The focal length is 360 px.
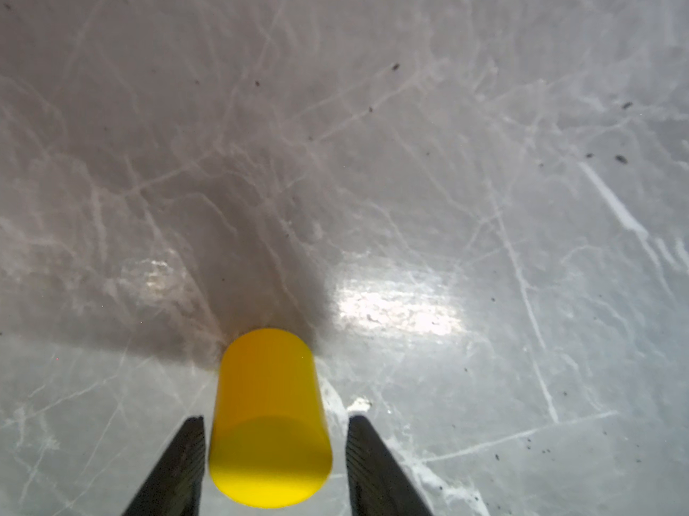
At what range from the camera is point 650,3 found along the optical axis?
92 millimetres

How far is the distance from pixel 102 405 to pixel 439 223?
0.12 m

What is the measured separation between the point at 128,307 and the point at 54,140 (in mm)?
46

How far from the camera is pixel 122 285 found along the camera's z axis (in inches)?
3.59

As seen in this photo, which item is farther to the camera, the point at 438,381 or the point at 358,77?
the point at 438,381

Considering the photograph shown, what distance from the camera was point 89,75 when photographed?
0.228ft

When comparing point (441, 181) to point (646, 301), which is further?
point (646, 301)

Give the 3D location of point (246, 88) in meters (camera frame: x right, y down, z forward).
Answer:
(-0.023, -0.037, 0.079)

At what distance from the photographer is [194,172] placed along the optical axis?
3.29 inches

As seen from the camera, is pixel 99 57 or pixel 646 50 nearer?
pixel 99 57

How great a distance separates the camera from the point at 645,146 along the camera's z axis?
10.7 centimetres

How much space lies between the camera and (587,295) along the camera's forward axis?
124 mm

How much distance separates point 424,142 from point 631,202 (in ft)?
0.20

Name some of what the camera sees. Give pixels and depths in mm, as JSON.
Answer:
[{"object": "yellow cylinder", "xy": [264, 401], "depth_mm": 84}]

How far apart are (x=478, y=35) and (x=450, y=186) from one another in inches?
1.30

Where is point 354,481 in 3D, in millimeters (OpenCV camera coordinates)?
(1, 51, 93)

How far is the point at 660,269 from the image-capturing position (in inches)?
4.94

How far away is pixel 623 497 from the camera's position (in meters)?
0.17
